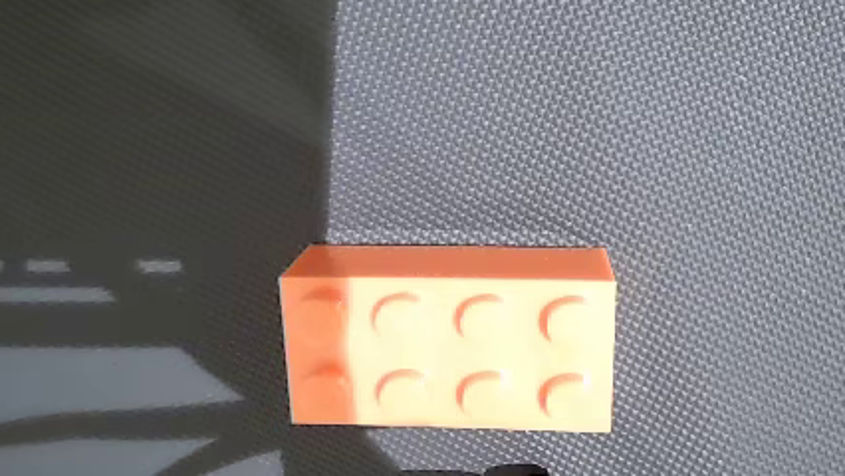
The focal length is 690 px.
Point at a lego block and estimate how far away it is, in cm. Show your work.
Pixel: (455, 338)
Opposite edges: (285, 335), (613, 340)
Size in pixels = √((613 − 285)² + (340 − 335)²) = 328 px
Physical size ≈ 3.5 cm
Distance = focal length × physical size ÷ size in pixels = 690 × 3.5 ÷ 328 = 7.4 cm
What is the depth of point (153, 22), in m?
0.08
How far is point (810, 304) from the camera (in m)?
0.08
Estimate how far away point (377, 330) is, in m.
0.07
